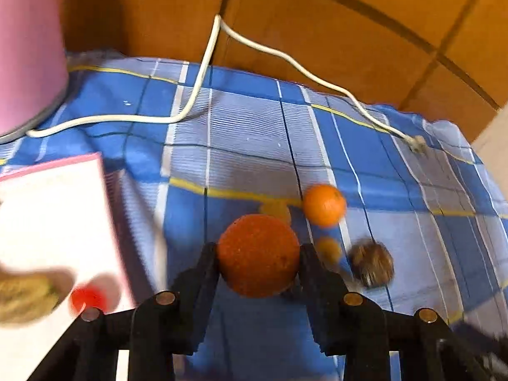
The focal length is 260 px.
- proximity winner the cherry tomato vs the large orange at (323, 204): The cherry tomato.
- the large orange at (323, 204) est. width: 1.6 inches.
